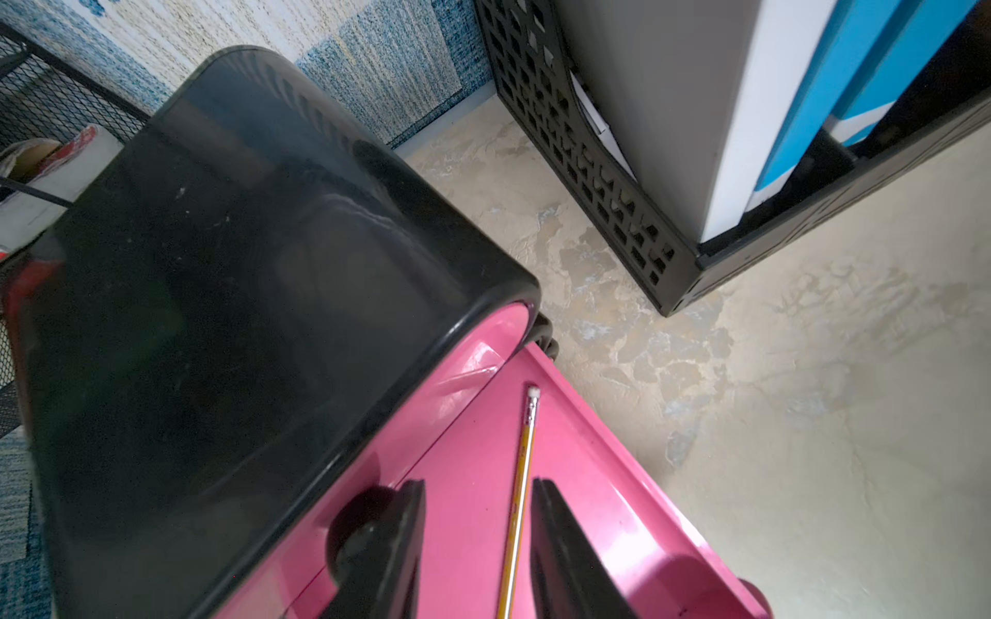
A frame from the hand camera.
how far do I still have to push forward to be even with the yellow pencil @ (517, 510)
53 millimeters

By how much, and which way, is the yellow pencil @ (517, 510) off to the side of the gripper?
Right by 19 millimeters

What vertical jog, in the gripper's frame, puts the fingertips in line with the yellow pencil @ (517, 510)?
Down by 85 millimeters

